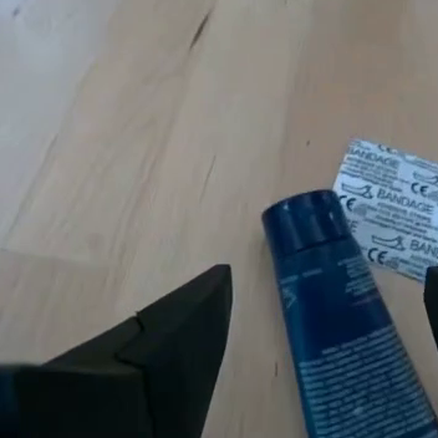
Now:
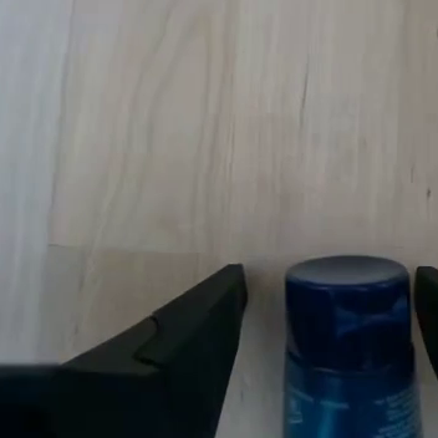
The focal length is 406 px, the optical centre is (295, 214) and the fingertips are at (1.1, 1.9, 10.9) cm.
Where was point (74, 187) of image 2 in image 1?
[34, 213]
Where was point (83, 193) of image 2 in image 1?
[39, 217]
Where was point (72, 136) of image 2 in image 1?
[44, 180]
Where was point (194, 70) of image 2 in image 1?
[139, 151]
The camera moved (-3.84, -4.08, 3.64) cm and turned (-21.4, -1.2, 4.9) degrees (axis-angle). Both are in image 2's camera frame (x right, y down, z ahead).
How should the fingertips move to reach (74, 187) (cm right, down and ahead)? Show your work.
In image 1: (34, 213)
Lens distortion: small
With the camera's turn undone = (34, 213) rotated by (21.4, 1.2, -4.9) degrees = (24, 79)
Shift in y = 79 - 187 = -108 px
Pixels from centre = 79 - 214 = -135 px
Depth = (focal length * move down - pixels from centre * move ahead) / shift = (406 * (-4.08) - (-135) * 3.64) / (-108) = (-1656.48 - (-491.4)) / (-108) = -1165.08 / (-108) = 10.8 cm
Right of the camera = (x - centre x) * depth / focal length = (74 - 295) * 10.8 / 406 = -5.9 cm
Down from the camera = (y - centre y) * depth / focal length = (187 - 214) * 10.8 / 406 = -0.7 cm
From the fingertips = (right, down, depth) - fingertips = (-5.9, -0.7, 10.8) - (1.1, 1.9, 10.9) = (-7.0, -2.6, -0.1) cm
Between the fingers? no
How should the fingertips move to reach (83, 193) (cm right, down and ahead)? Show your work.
In image 1: (39, 217)
Lens distortion: small
With the camera's turn undone = (39, 217) rotated by (21.4, 1.2, -4.9) degrees = (31, 83)
Shift in y = 83 - 193 = -110 px
Pixels from centre = 83 - 214 = -131 px
Depth = (focal length * move down - pixels from centre * move ahead) / shift = (406 * (-4.08) - (-131) * 3.64) / (-110) = (-1656.48 - (-476.84)) / (-110) = -1179.64 / (-110) = 10.7 cm
Right of the camera = (x - centre x) * depth / focal length = (83 - 295) * 10.7 / 406 = -5.6 cm
Down from the camera = (y - centre y) * depth / focal length = (193 - 214) * 10.7 / 406 = -0.6 cm
From the fingertips = (right, down, depth) - fingertips = (-5.6, -0.6, 10.7) - (1.1, 1.9, 10.9) = (-6.7, -2.5, -0.2) cm
Between the fingers? no
